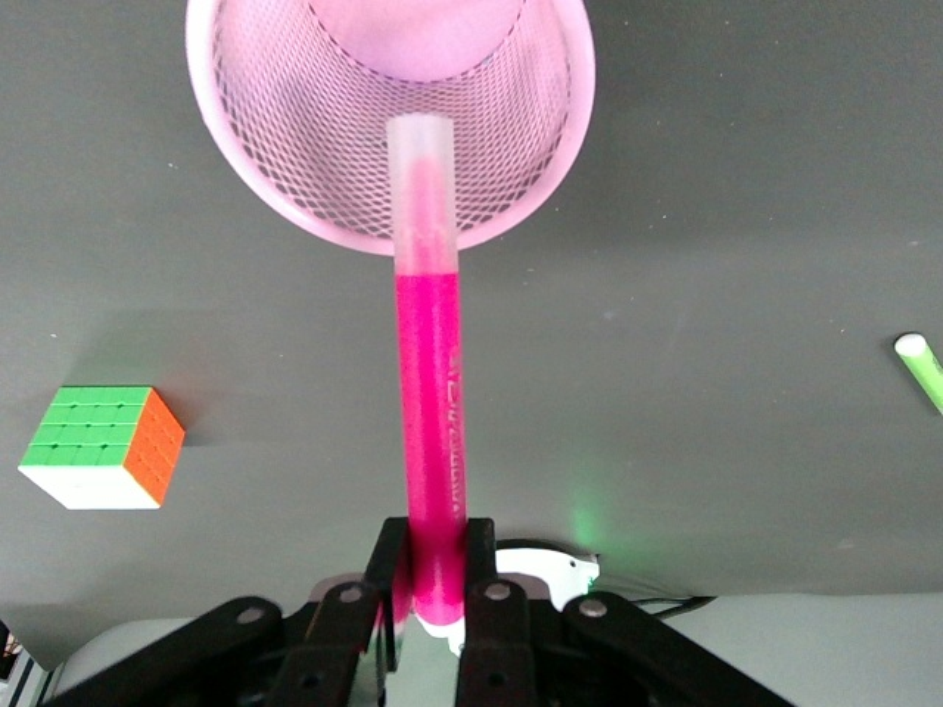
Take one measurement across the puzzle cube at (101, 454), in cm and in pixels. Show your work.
Physical span ≈ 7.9 cm
Edge pixels: (101, 388), (101, 508)
Apparent span = 508 − 388 = 120 px
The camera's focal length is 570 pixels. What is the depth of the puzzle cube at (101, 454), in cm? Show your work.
Depth = focal length × physical span / apparent span = 570 × 7.9 / 120 = 37.5 cm
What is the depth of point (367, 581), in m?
0.125
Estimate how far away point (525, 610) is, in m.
0.113
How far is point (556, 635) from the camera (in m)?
0.111
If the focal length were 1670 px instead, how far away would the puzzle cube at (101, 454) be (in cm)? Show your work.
Depth = focal length × physical span / apparent span = 1670 × 7.9 / 120 = 109.9 cm
